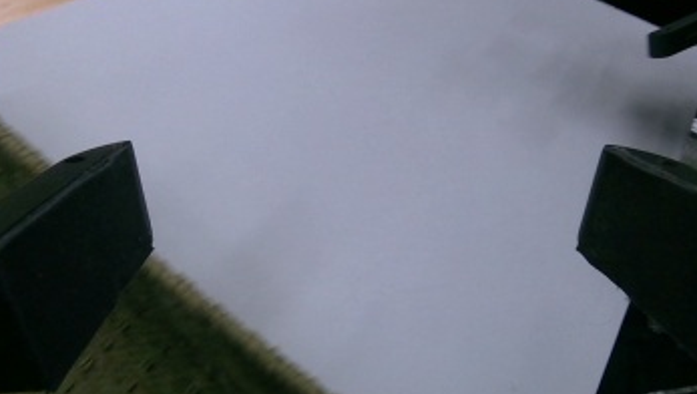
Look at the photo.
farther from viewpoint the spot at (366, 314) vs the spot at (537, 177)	The spot at (537, 177).
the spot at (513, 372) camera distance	250 millimeters.
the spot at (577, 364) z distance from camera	260 millimeters.
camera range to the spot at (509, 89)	410 millimeters.
